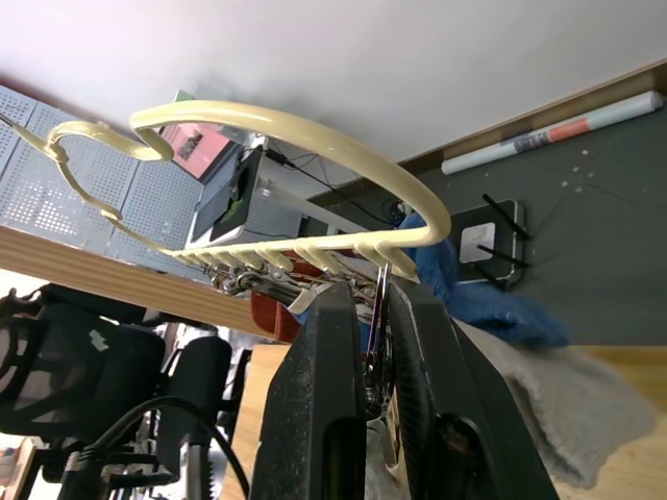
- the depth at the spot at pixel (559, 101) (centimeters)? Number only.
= 108.2
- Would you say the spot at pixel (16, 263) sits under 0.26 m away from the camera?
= no
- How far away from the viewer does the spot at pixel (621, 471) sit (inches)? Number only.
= 10.2
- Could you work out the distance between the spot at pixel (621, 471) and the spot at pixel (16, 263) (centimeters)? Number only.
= 60.2
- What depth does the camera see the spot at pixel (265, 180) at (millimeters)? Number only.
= 1189
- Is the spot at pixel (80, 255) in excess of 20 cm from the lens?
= yes
